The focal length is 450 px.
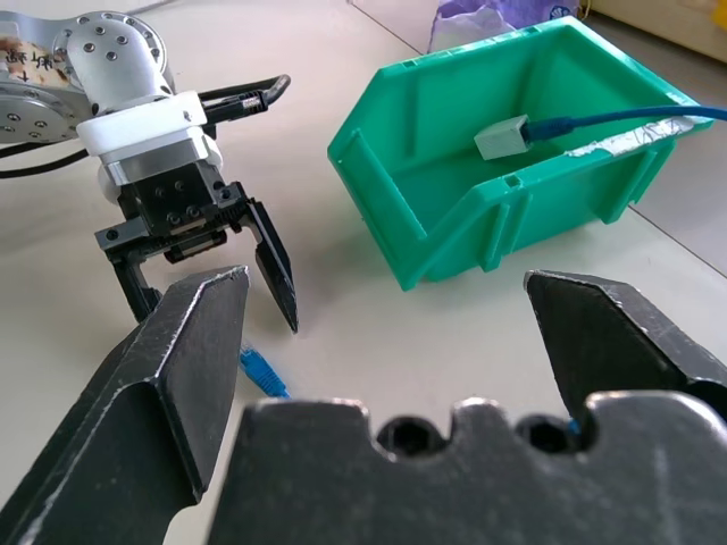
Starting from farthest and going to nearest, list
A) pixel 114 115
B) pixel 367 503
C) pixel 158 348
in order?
1. pixel 114 115
2. pixel 158 348
3. pixel 367 503

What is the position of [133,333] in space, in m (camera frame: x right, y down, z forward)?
(-0.034, 0.009, 0.068)

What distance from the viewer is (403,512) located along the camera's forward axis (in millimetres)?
41

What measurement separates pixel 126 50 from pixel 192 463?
235 mm

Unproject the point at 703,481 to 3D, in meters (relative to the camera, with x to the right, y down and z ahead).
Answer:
(0.034, 0.021, 0.044)

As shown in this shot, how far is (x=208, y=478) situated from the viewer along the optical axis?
7.0cm

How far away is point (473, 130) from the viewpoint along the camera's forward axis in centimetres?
31.1

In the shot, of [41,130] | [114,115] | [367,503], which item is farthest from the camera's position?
[41,130]

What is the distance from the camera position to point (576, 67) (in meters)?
0.274

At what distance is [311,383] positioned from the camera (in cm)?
23.4

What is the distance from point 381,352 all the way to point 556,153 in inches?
6.83

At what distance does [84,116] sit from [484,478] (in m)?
0.285

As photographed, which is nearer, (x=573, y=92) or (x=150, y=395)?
(x=150, y=395)

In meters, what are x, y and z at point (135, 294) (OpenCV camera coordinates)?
(-0.113, 0.012, 0.230)

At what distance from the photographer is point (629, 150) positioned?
8.62 inches

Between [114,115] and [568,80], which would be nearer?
[114,115]

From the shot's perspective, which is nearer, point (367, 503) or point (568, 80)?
point (367, 503)

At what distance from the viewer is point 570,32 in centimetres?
27.7

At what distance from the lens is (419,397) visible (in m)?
0.229

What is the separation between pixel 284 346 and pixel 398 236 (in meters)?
0.086

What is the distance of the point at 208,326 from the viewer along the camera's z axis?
2.98 inches

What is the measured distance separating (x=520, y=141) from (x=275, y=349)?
20.1 centimetres

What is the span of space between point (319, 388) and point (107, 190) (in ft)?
0.482
